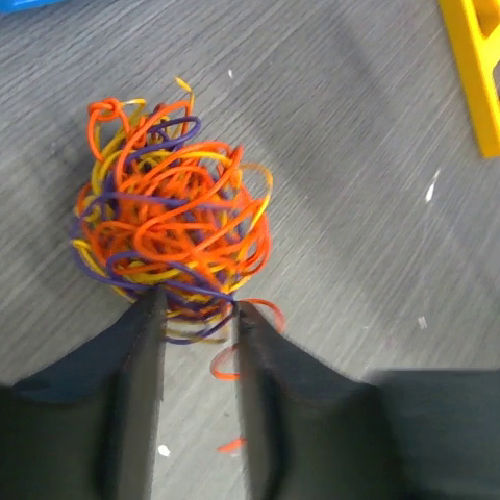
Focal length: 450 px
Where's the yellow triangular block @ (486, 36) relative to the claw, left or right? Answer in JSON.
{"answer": "right"}
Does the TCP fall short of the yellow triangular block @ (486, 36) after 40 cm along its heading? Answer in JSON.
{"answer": false}
